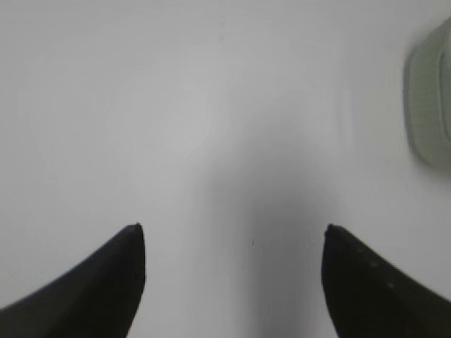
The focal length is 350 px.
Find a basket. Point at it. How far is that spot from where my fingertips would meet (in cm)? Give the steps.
Where the fingertips would meet: at (232, 248), depth ≈ 12.0 cm
Basket: at (428, 106), depth ≈ 32.4 cm
Forward = object depth − fingertip depth = 32.4 − 12.0 = 20.4 cm
Right of the fingertips ≈ 18.6 cm
Down from the fingertips ≈ -7.9 cm
Distance = √(forward² + right² + down²) = √(20.4² + 18.6² + (-7.9)²) = 28.7 cm
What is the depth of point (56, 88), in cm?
35.1
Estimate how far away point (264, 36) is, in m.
0.35
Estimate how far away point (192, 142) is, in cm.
35.1
